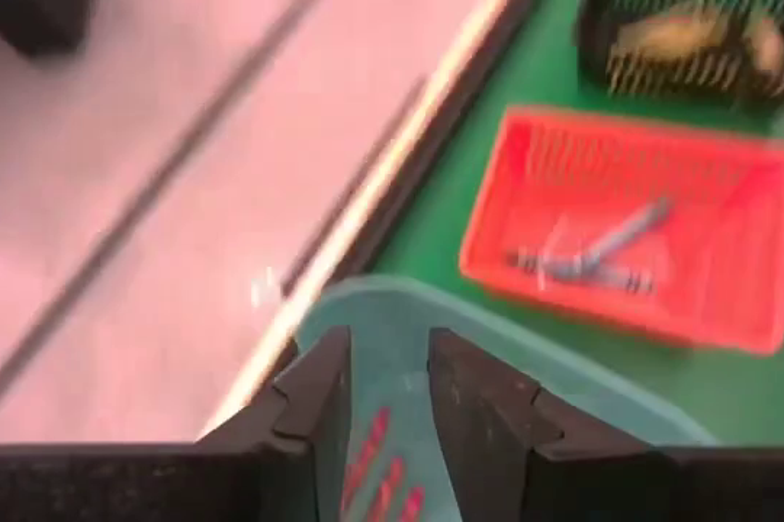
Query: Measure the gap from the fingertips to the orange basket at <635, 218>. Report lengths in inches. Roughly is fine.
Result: About 10 in.
